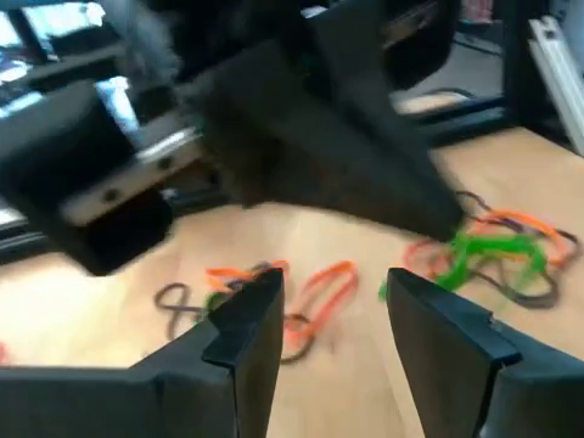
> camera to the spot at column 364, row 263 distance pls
29.8 centimeters
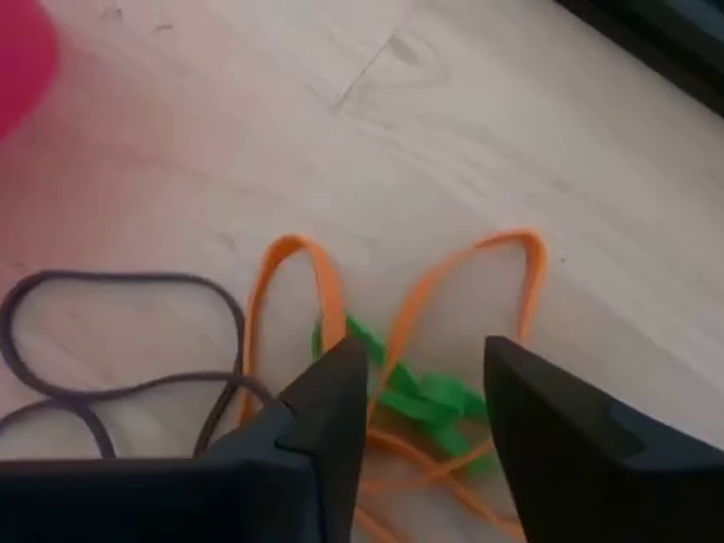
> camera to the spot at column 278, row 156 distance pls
13.5 centimeters
